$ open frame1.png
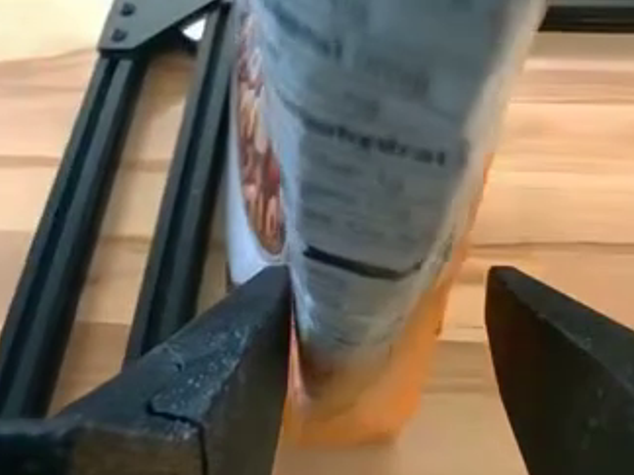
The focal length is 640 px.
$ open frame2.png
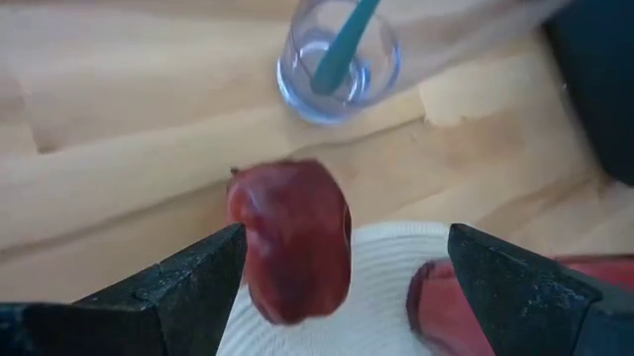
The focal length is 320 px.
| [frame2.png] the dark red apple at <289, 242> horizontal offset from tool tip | 0.023 metres left. |
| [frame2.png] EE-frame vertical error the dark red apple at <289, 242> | 0.018 metres down. |
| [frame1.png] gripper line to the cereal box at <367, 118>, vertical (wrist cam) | 0.039 metres up. |
